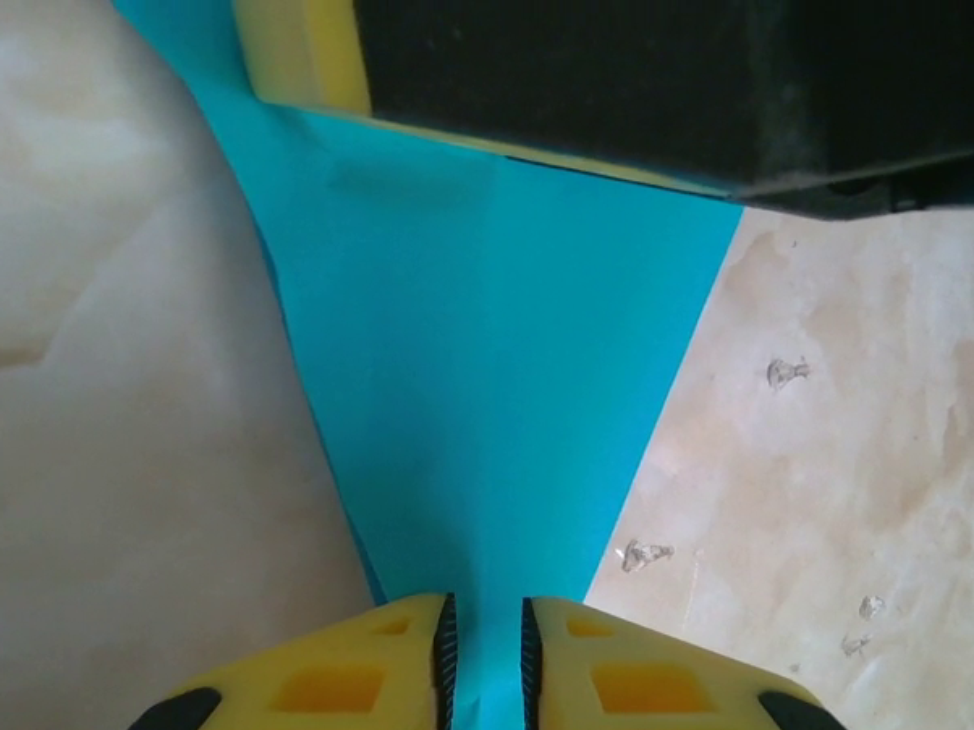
How far left or right should I steer the arm to line up with the small scuff near (641, 554) (inches)? Reply in plain English.
From here, 1 in right.
the paper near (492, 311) less than 4 in from the end effector fingertips
(yes/no)
Yes
With 2 in more along my pointing direction, would I still be short of the small scuff near (641, 554)? (yes/no)
No
